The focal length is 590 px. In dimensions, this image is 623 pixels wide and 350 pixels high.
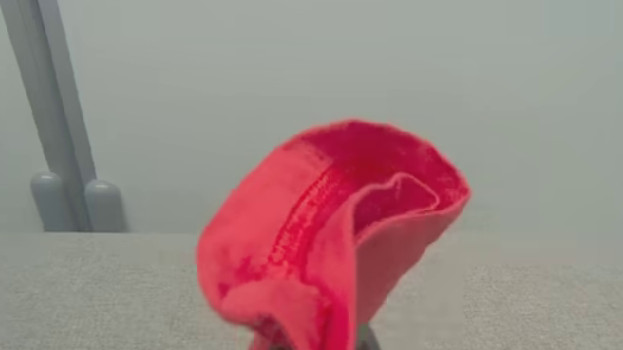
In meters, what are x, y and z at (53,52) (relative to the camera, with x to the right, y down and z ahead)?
(-0.265, -0.123, 0.629)

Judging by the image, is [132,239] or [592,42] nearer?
[132,239]

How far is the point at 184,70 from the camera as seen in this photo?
0.638m

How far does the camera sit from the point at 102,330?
301 mm

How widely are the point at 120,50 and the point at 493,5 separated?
37.6 cm

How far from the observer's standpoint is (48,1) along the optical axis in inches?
23.71

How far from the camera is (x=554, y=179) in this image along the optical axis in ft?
2.380

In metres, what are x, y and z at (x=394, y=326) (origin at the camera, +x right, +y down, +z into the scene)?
(0.047, 0.086, 0.321)

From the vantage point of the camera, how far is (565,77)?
0.659m

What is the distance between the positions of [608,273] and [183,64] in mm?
451

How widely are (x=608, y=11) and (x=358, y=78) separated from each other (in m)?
0.258

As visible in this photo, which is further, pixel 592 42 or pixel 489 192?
pixel 489 192

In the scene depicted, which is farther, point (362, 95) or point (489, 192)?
point (489, 192)

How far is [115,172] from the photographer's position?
2.293 feet

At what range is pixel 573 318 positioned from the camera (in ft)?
1.123

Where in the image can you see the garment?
[328,224]

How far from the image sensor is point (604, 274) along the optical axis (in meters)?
0.384

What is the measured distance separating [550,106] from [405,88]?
0.545ft
